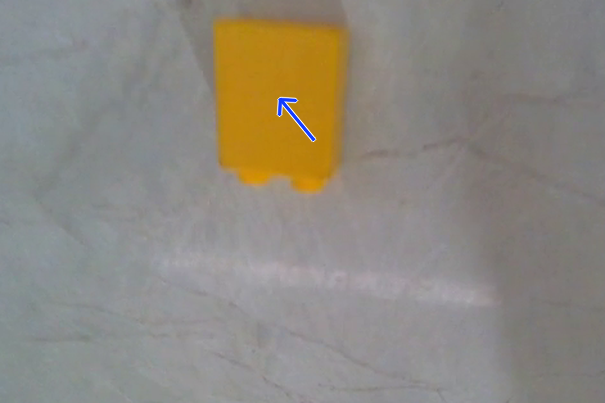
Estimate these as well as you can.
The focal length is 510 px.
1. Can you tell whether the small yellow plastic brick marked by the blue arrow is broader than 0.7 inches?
yep
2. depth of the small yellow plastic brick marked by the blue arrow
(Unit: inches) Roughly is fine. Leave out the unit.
5
